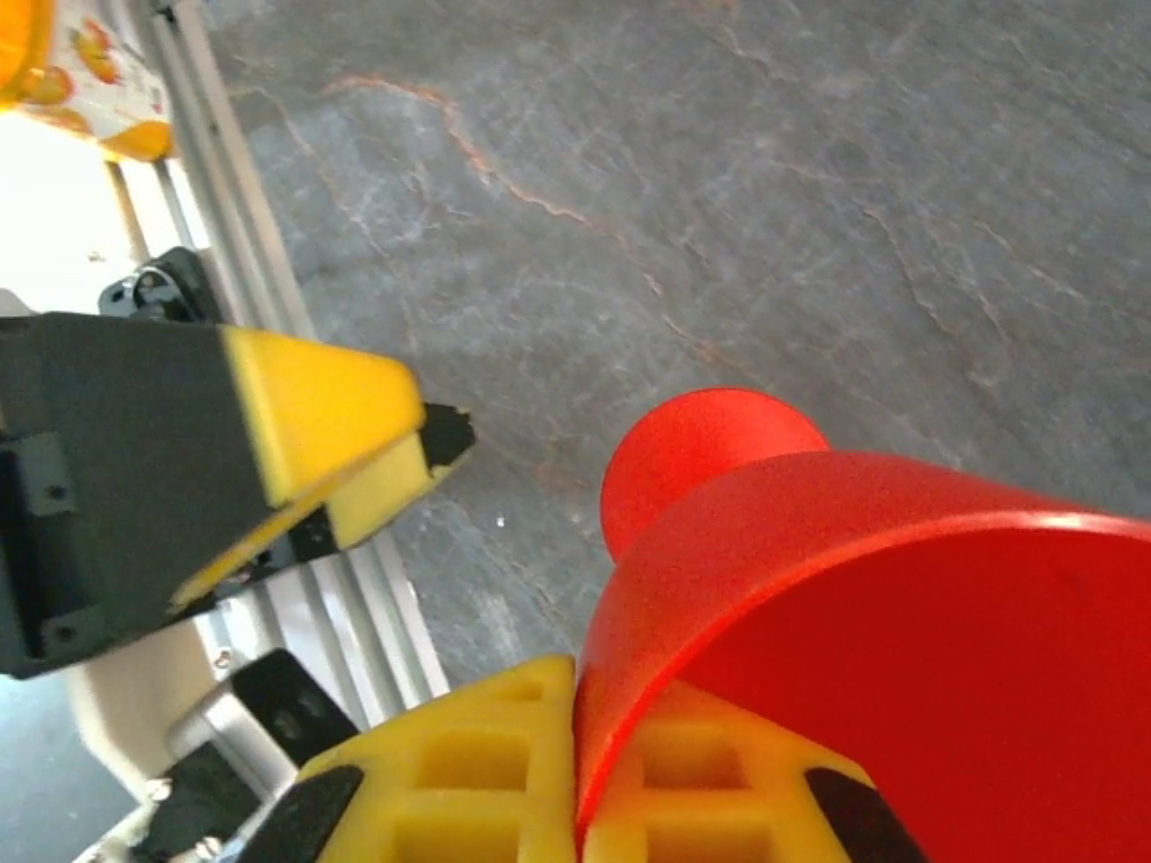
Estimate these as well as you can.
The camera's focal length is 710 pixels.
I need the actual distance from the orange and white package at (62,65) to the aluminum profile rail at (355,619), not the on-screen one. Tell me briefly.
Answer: That's roughly 31.4 centimeters.
